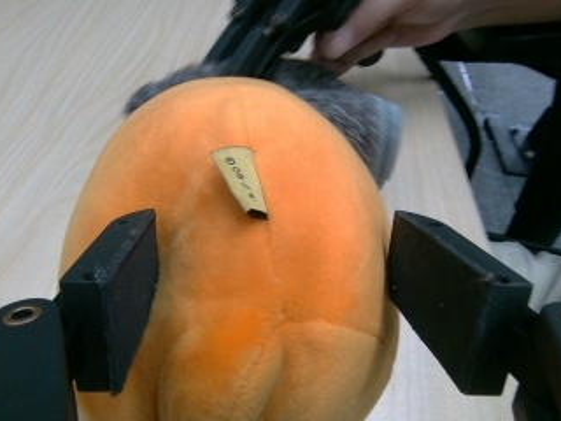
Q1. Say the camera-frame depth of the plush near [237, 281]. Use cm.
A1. 8.8 cm

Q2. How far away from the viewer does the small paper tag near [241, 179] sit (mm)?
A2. 90 mm

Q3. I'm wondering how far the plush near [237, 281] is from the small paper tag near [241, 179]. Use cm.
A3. 2.4 cm

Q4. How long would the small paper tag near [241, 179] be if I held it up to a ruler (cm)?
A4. 2.0 cm

